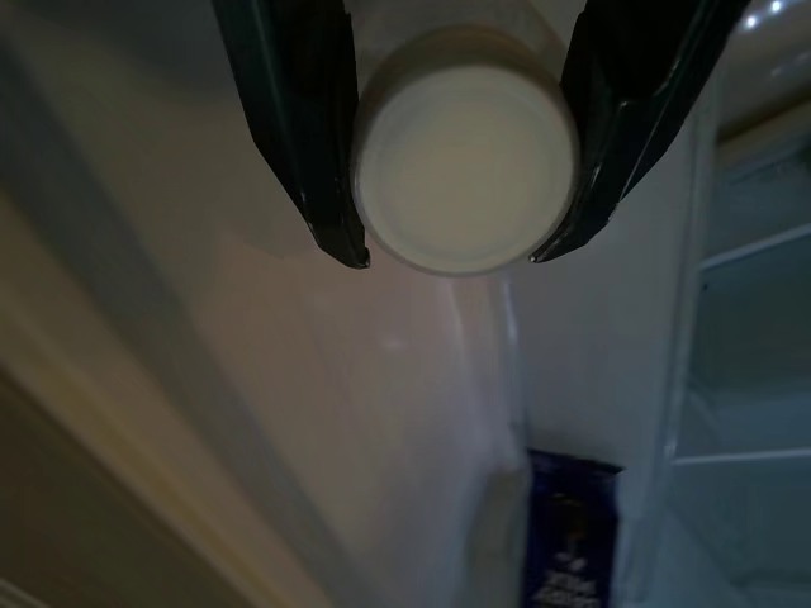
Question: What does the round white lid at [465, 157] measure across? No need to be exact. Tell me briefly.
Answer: Something like 3 centimetres.

